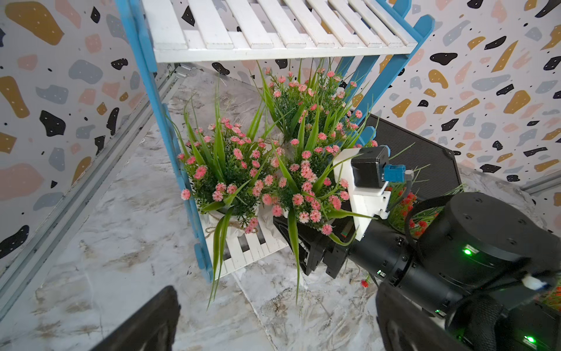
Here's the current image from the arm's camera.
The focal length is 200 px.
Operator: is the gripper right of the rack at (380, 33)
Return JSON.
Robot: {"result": false}
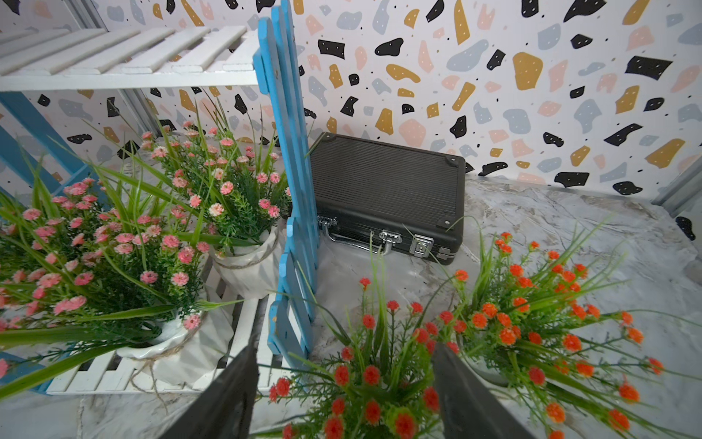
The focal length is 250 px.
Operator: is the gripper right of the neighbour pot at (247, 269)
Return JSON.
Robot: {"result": true}
